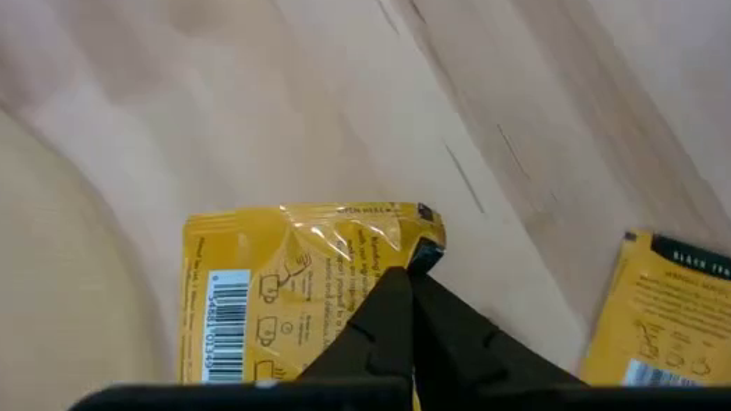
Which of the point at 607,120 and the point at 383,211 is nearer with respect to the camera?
the point at 383,211

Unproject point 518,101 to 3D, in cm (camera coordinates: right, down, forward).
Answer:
(6.6, -4.5, 19.5)

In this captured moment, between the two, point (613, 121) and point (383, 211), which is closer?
point (383, 211)

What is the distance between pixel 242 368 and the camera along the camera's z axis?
0.380 feet

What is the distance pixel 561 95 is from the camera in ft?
0.635

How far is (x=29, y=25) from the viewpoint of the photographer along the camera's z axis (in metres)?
0.210

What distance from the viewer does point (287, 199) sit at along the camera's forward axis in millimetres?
200

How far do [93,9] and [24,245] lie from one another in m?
0.113

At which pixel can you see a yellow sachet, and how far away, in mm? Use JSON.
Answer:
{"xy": [288, 294], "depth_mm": 115}

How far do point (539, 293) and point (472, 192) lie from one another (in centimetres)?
5.2

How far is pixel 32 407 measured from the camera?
20.4cm

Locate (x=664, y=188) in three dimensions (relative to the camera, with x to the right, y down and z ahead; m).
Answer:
(0.129, -0.007, 0.190)

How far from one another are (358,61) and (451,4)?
48 mm

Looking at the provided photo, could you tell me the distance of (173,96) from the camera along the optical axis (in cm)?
20.5

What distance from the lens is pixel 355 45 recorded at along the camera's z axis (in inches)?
7.86

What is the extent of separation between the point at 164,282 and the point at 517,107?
174 mm

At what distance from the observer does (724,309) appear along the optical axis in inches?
7.20
